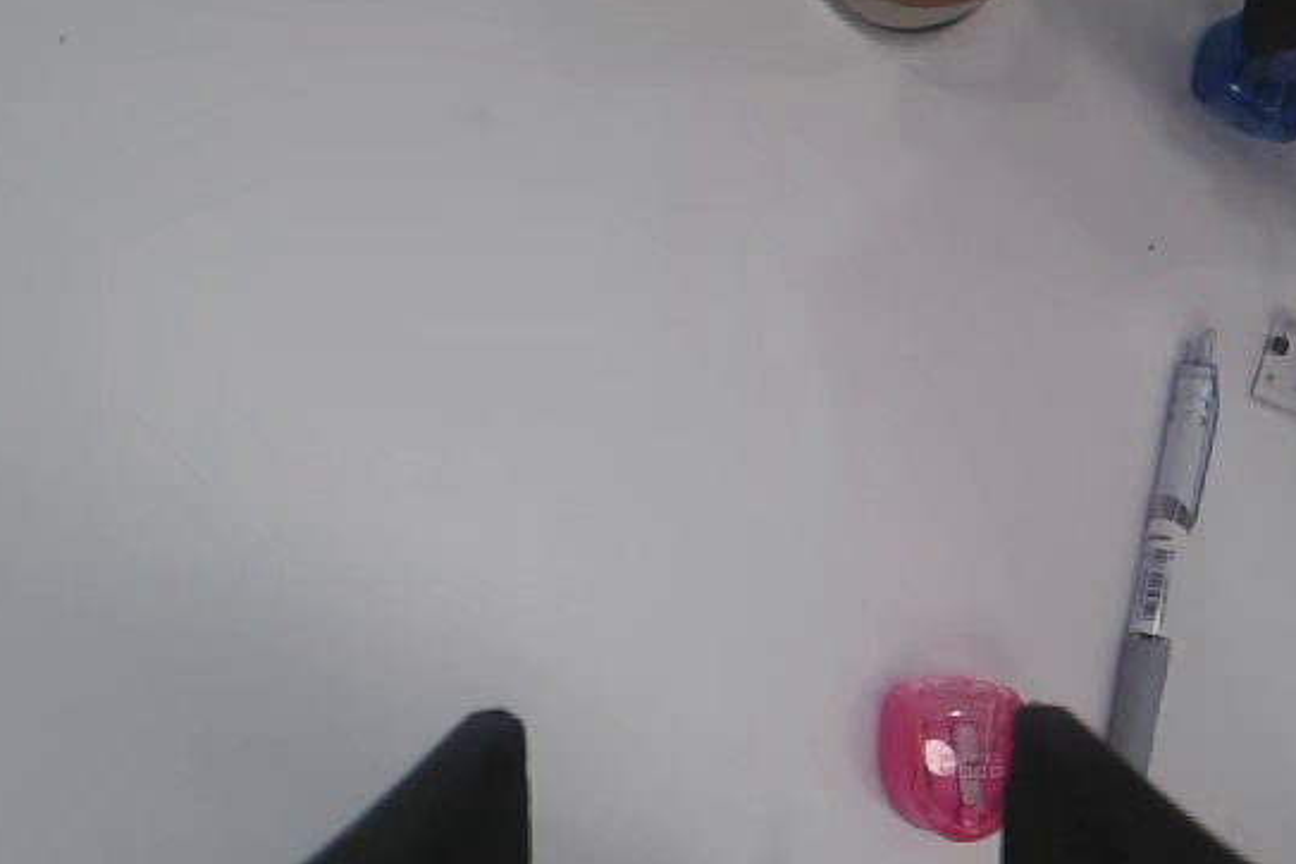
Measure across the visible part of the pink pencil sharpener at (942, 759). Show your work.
Actual size ≈ 3.9 cm
Edges: (930, 829), (957, 678)
Size in the image = √((957 - 930)² + (829 - 678)²) = 153 px
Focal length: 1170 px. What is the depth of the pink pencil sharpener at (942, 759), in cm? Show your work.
Distance = focal length · actual size / size in the image = 1170 · 3.9 / 153 = 29.8 cm
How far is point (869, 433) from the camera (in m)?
0.321
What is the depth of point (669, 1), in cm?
31.4
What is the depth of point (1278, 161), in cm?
37.6
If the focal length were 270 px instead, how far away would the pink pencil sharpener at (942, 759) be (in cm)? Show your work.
Distance = focal length · actual size / size in the image = 270 · 3.9 / 153 = 6.9 cm
